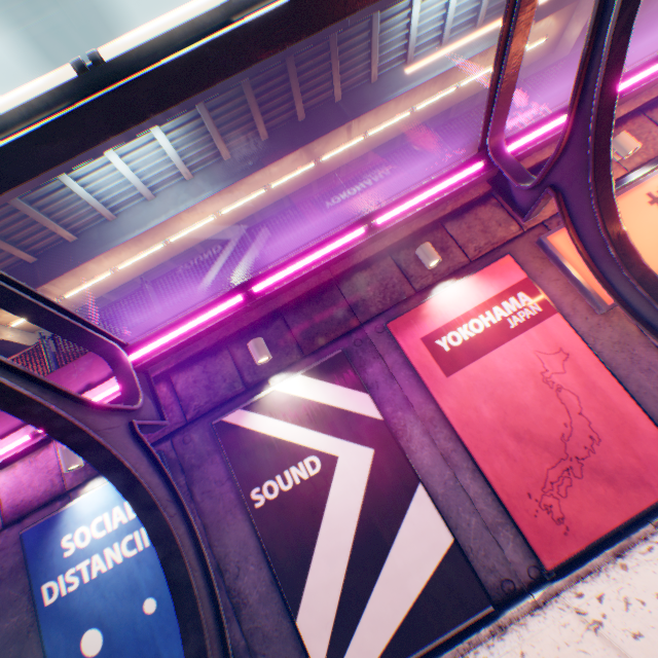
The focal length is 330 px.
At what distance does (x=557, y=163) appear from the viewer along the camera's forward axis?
15.2 feet

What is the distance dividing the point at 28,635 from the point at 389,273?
336 inches

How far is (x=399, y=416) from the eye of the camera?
18.4 ft

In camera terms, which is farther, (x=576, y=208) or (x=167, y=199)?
(x=167, y=199)

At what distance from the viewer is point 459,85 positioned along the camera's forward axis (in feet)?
48.3

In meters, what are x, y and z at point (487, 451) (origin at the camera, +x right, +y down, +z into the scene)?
(2.51, 1.94, 5.19)

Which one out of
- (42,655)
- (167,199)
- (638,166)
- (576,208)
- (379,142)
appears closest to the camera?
(576,208)

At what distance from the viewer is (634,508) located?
15.7ft

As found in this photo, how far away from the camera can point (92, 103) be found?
8.57ft

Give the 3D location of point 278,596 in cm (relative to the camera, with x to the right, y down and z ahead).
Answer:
(-78, 411, 505)

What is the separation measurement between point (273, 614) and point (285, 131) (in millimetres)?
15419

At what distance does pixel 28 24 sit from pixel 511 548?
15.1 metres

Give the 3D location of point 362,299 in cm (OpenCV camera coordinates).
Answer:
(63, -56, 625)

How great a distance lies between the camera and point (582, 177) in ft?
14.5

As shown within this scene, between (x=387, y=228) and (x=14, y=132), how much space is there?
4.50m

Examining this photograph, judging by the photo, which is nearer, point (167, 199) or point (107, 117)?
point (107, 117)

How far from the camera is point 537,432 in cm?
520

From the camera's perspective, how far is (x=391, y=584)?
4828mm

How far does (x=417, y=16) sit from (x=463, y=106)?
7711mm

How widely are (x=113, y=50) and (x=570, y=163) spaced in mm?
5303

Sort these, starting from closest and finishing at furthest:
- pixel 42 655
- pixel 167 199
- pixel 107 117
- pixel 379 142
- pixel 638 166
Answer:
pixel 107 117
pixel 42 655
pixel 638 166
pixel 167 199
pixel 379 142

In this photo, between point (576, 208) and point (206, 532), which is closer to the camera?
point (576, 208)

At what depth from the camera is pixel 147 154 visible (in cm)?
1218
